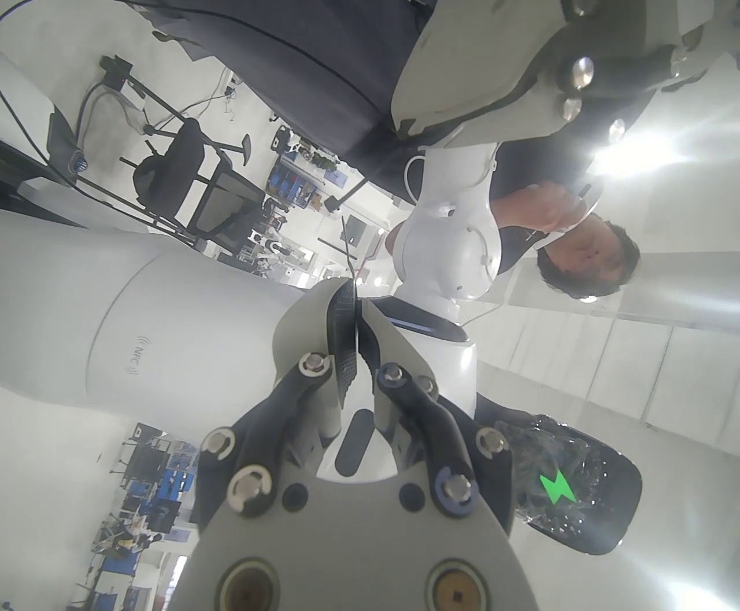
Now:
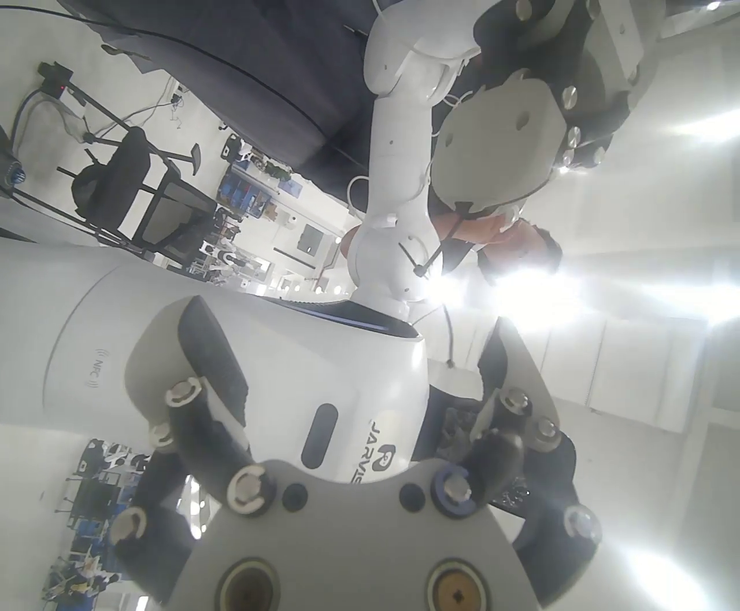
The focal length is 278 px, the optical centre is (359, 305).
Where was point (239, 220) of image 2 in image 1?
[286, 210]
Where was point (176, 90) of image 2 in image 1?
[229, 82]
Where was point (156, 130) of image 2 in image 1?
[210, 122]
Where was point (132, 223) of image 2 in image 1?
[187, 212]
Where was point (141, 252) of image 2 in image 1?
[194, 239]
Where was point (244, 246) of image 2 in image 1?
[289, 236]
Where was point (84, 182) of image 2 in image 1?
[144, 172]
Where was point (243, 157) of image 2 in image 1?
[291, 148]
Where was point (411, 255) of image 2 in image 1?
[468, 249]
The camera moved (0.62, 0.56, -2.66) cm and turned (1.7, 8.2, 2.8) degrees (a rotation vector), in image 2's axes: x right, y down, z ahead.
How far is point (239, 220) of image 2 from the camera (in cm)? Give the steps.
Match in image 1: (286, 210)
Lens distortion: small
With the camera's turn undone = (286, 210) rotated by (-1.7, -8.2, -2.8) degrees = (238, 219)
Parallax in x = 238 - 239 = -1 px, too small to triangulate
Depth by eye ≈ 465.3 cm
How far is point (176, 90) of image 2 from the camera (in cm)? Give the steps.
Match in image 1: (229, 82)
Lens distortion: too large to triangulate
Depth by eye ≈ 205.4 cm
